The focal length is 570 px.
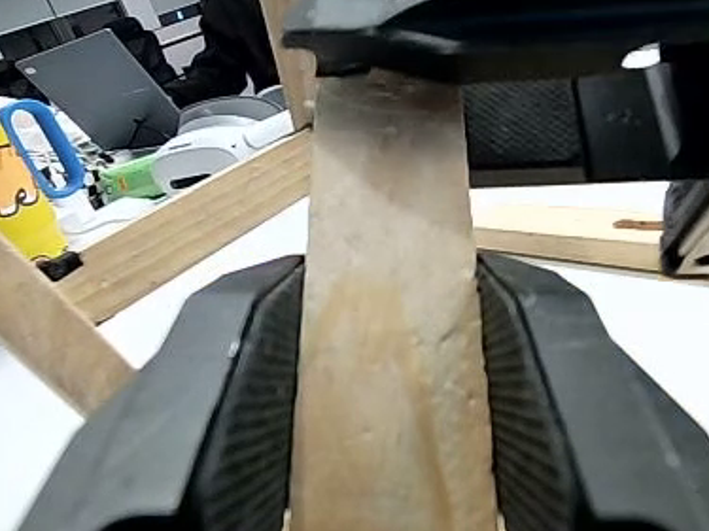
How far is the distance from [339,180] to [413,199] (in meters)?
0.013

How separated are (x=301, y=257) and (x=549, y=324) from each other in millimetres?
42

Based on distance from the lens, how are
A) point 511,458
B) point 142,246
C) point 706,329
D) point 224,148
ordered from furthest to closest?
point 224,148 → point 142,246 → point 706,329 → point 511,458

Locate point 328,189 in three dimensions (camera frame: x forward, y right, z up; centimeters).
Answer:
(9.6, -0.4, 1.3)

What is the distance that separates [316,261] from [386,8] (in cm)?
4.4

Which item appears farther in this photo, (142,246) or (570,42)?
(142,246)

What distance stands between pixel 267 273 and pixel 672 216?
10.4 cm

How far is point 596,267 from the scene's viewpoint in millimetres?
329

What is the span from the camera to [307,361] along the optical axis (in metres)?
0.087

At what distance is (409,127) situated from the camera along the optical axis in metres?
0.097

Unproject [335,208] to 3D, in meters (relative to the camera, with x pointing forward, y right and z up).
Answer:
(0.095, -0.003, 0.009)

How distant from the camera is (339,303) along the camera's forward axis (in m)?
0.089

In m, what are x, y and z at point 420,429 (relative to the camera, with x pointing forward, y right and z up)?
(0.082, 0.009, -0.023)

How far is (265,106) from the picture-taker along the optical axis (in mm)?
673

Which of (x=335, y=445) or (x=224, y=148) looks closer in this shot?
(x=335, y=445)

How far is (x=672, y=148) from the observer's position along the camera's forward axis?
4.73 inches

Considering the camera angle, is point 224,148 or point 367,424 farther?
point 224,148

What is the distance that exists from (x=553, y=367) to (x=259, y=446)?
0.035m

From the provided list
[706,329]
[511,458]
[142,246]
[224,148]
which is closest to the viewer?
[511,458]

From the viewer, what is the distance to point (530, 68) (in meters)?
0.091

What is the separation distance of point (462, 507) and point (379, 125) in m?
0.061

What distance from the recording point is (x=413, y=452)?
0.081 m

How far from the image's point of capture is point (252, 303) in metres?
0.076
